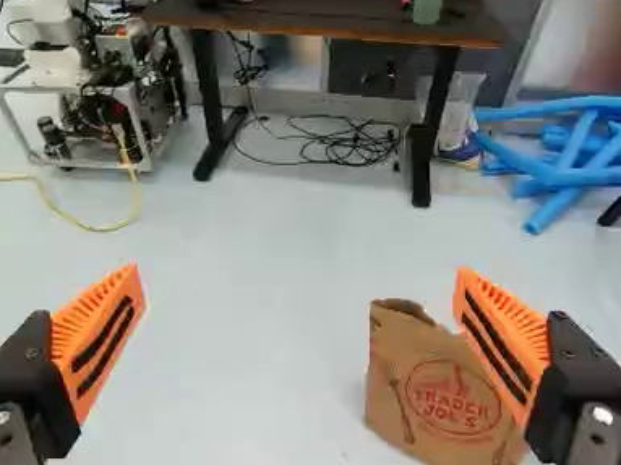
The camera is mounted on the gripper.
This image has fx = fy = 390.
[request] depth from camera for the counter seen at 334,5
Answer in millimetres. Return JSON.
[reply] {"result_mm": 1200}
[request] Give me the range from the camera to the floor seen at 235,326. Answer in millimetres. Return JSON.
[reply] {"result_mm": 1115}
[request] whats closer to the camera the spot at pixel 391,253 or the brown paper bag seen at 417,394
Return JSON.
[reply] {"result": "brown paper bag seen at 417,394"}
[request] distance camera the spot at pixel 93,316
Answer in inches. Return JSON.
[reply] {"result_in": 5.5}
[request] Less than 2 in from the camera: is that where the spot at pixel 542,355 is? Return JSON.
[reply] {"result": false}
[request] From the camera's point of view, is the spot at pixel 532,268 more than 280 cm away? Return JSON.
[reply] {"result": false}
